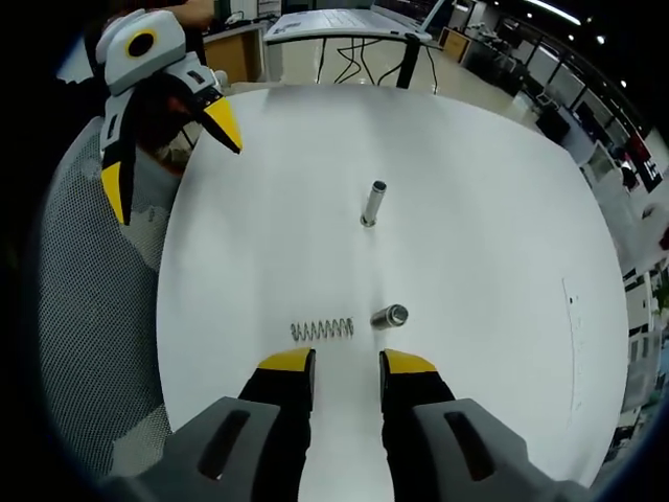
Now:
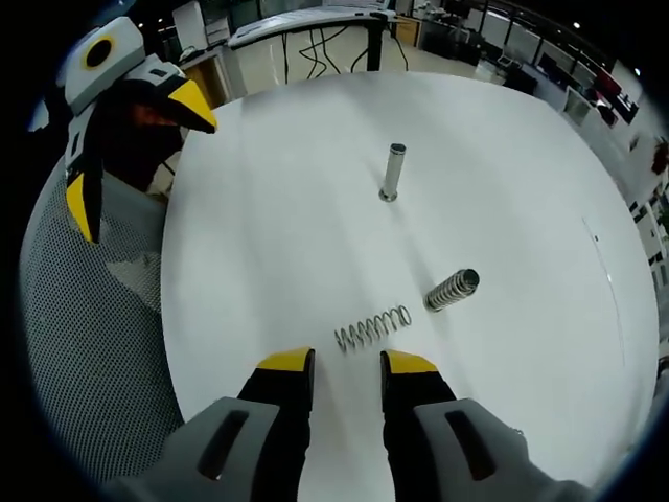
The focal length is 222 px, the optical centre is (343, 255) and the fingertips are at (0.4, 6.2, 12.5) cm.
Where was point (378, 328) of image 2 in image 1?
[326, 330]
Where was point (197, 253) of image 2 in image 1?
[201, 235]
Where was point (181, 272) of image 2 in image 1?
[185, 244]
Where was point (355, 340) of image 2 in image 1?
[306, 335]
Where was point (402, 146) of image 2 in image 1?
[384, 185]
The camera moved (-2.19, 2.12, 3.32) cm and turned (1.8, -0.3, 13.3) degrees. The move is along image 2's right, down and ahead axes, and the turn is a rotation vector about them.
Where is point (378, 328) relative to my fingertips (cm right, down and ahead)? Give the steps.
Match in image 1: (326, 330)
Lens distortion: small
With the camera's turn undone = (326, 330) rotated by (-1.8, 0.3, -13.3) degrees = (346, 340)
Disparity in x = 346 - 378 = -32 px
Pixels from centre = 346 - 343 = 3 px
Depth = (focal length * move right - pixels from centre * move ahead) / disparity = (222 * (-2.19) - 3 * 3.32) / (-32) = (-486.18 - 9.96) / (-32) = -496.14 / (-32) = 15.5 cm
Right of the camera: about 2.5 cm
Down from the camera: about 5.4 cm
From the fingertips = (right, down, depth) - fingertips = (2.5, 5.4, 15.5) - (0.4, 6.2, 12.5) = (2.1, -0.8, 3.0) cm
Is that point where the fingertips would close? no
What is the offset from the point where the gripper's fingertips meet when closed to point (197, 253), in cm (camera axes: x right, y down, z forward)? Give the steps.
Match in image 1: (201, 235)
Lens distortion: too large to triangulate
Depth by eye: about 17.7 cm
Right of the camera: about -13.9 cm
Down from the camera: about -0.2 cm
From the fingertips = (right, down, depth) - fingertips = (-13.9, -0.2, 17.7) - (0.4, 6.2, 12.5) = (-14.3, -6.4, 5.2) cm
Is that point where the fingertips would close? no
